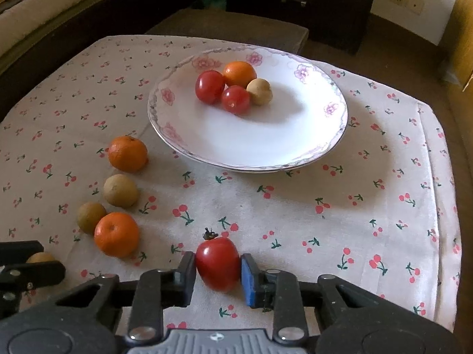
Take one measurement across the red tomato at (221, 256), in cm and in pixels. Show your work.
Real size ≈ 3.0 cm
Endpoints: (208, 286), (229, 239)
Apparent size = √((229 − 208)² + (286 − 239)²) = 51 px
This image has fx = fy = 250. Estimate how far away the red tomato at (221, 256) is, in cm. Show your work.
Distance = focal length × real size / apparent size = 250 × 3.0 / 51 = 14.7 cm
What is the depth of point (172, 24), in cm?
39.9
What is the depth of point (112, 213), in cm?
17.6
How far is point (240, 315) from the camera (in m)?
0.16
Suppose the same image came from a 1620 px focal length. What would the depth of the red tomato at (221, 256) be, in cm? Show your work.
Distance = focal length × real size / apparent size = 1620 × 3.0 / 51 = 95.3 cm
